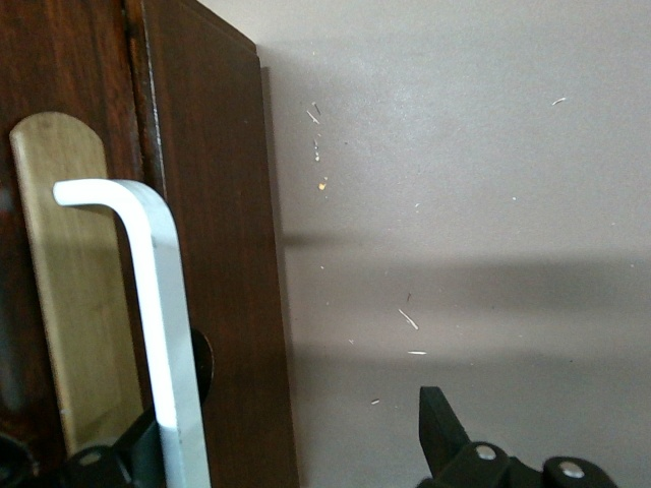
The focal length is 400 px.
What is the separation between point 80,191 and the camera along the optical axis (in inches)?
4.53

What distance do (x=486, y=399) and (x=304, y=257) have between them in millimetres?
146

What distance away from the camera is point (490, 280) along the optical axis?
0.23 metres

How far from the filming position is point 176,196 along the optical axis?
0.532ft

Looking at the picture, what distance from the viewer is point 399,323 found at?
254 millimetres

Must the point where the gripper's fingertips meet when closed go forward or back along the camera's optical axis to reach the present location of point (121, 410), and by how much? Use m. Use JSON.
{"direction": "back", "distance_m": 0.029}

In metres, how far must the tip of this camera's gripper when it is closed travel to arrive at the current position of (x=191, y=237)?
0.08

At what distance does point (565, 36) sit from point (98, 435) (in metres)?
0.27

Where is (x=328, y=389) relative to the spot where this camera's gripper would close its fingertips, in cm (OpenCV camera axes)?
(1.0, 3.7, 11.2)

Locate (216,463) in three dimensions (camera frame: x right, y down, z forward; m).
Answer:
(-0.053, 0.101, 0.183)

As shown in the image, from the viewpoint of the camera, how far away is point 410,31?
0.22 metres

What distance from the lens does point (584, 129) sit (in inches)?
8.15

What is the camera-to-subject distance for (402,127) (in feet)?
0.77

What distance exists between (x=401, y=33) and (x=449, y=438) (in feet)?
0.69

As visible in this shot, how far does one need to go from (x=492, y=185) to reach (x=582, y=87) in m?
0.07

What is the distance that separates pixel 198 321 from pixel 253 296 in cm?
5.5

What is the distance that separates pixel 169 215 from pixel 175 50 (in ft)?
0.28

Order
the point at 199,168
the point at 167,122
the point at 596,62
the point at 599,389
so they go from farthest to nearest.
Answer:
1. the point at 599,389
2. the point at 596,62
3. the point at 199,168
4. the point at 167,122

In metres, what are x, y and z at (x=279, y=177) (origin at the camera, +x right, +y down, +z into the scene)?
(-0.033, -0.047, 0.261)

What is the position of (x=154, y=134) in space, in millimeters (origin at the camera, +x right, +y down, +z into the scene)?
(-68, -44, 153)

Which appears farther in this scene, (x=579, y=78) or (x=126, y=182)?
(x=579, y=78)

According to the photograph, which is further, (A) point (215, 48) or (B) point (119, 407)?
(A) point (215, 48)

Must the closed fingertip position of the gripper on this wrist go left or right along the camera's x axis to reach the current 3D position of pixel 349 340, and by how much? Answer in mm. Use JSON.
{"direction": "right", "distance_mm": 24}

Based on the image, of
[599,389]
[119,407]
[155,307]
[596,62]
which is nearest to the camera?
[155,307]

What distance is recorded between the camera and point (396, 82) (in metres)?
0.23

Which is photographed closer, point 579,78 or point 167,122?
point 167,122

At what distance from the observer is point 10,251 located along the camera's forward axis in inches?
4.23
